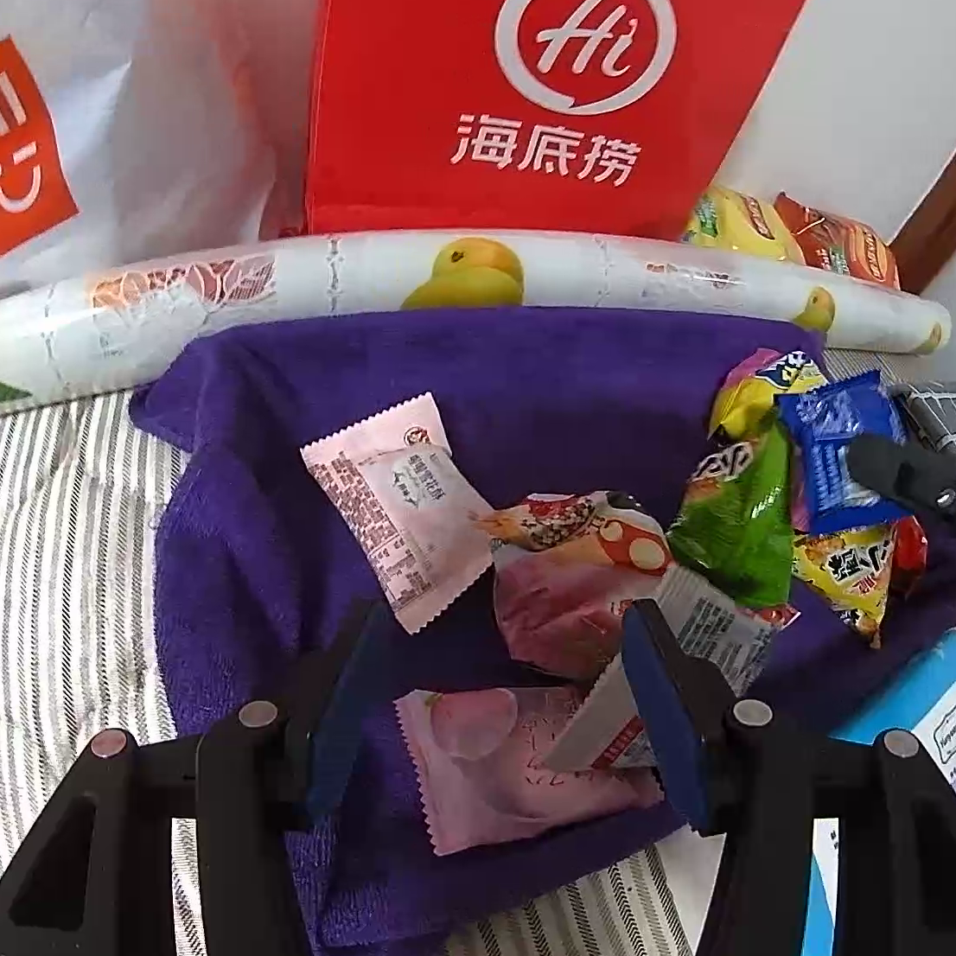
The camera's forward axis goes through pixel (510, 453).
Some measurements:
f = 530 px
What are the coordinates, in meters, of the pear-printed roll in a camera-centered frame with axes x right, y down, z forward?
(-0.047, -0.077, 0.197)
